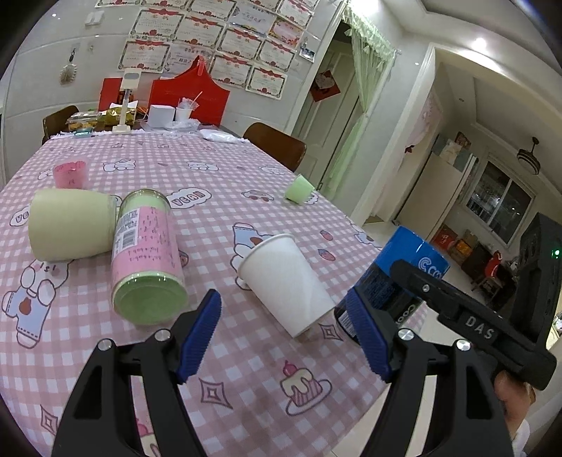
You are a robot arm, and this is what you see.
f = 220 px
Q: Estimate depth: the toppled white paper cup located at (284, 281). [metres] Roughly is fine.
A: Around 0.19m.
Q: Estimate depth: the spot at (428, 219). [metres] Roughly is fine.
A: Around 2.84m.
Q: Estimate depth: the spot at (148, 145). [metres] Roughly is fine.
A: Around 0.49m.
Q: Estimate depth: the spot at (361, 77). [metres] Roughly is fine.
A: Around 1.48m.
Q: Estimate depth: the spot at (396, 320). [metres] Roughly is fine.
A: Around 0.16m.
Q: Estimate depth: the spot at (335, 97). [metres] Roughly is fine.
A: Around 1.94m.
